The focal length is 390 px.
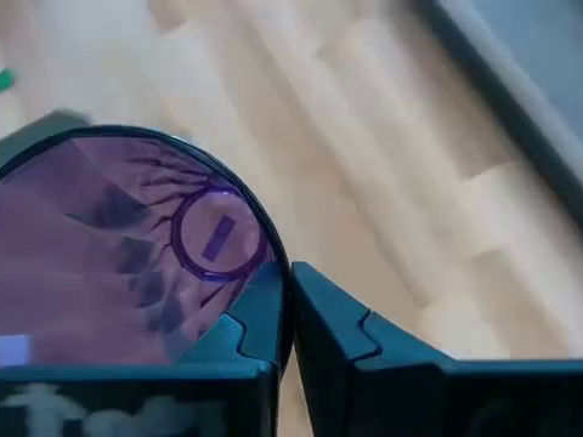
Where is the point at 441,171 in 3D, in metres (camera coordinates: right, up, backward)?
(0.119, 0.037, -0.327)

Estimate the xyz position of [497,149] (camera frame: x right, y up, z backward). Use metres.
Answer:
(0.165, 0.055, -0.332)

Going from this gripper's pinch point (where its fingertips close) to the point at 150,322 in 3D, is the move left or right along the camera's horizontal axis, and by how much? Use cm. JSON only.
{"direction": "left", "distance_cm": 4.6}

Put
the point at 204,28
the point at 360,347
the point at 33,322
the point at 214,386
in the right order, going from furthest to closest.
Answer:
the point at 204,28 → the point at 33,322 → the point at 360,347 → the point at 214,386

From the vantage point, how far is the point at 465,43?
0.350 meters

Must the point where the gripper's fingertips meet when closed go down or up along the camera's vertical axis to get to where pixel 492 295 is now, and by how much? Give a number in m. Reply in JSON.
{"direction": "down", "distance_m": 0.039}

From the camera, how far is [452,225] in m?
0.317

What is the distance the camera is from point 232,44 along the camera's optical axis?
351mm

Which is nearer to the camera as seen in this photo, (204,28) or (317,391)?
(317,391)

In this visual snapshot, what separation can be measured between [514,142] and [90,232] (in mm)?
330

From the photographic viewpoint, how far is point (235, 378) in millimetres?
34

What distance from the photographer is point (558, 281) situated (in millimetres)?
309

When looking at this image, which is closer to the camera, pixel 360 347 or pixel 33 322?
pixel 360 347

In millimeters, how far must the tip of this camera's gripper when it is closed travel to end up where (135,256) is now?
56

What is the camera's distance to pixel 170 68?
1.131ft

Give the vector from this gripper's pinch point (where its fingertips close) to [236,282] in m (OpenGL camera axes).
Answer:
(-0.019, -0.003, -0.019)

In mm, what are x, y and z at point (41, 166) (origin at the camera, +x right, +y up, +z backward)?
(-70, 15, -104)

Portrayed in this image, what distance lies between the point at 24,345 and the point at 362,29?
0.353m

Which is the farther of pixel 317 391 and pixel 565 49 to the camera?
pixel 565 49

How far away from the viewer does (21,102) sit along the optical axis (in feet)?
1.095

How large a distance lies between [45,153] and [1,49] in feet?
1.145

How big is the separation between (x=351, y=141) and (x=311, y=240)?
0.090m

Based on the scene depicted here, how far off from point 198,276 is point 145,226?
0.024 meters

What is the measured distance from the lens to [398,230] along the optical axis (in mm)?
315

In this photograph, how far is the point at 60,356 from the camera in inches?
4.30

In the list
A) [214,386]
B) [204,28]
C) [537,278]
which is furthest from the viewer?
[204,28]

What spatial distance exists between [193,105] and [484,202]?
9.85 inches
